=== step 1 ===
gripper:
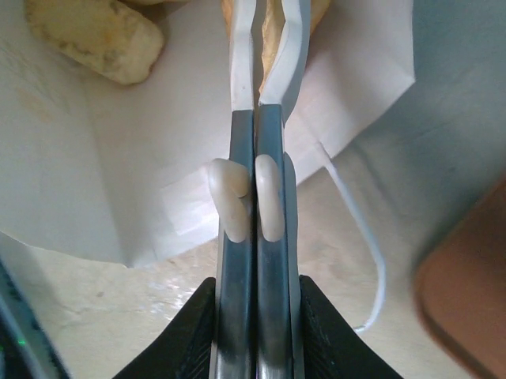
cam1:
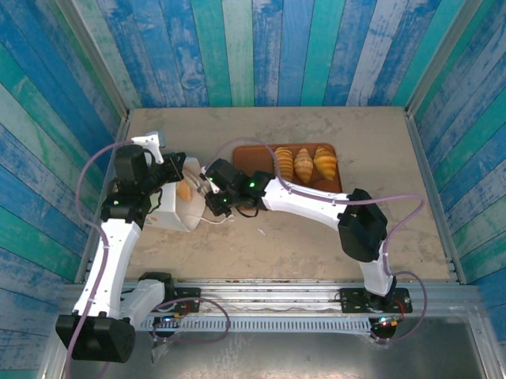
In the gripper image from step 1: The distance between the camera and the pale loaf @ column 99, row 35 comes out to 242 millimetres.
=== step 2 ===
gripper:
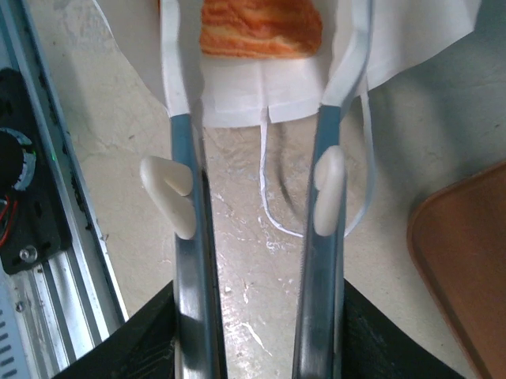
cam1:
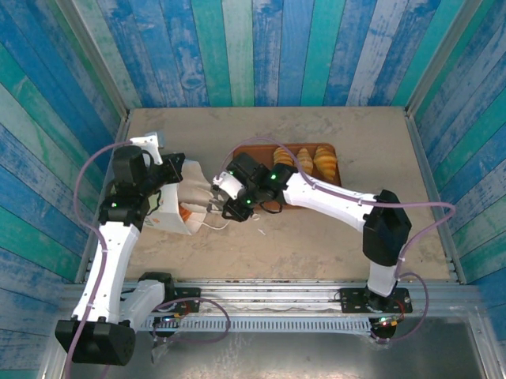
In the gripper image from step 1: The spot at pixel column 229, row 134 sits 248 millimetres from the camera.
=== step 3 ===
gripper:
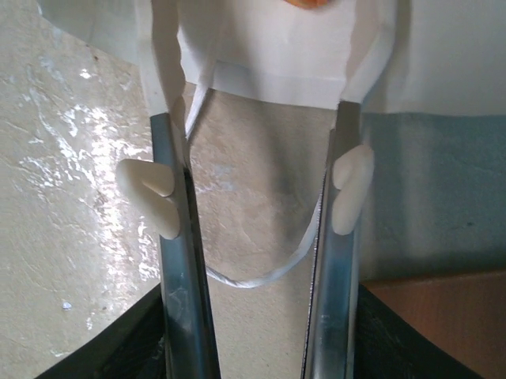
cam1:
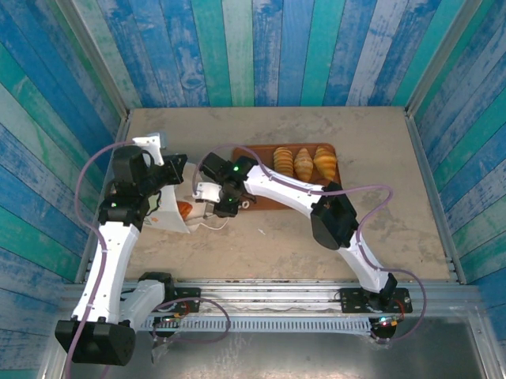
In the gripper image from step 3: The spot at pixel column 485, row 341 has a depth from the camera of 169 millimetres.
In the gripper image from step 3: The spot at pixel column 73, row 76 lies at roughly 152 millimetres from the camera.
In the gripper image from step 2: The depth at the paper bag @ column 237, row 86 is 232 millimetres.
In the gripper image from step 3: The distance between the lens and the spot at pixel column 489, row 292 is 166 millimetres.
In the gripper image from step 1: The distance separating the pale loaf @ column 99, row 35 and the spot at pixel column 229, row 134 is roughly 128 millimetres.
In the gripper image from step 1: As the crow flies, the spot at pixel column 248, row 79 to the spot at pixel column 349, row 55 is 142 millimetres.
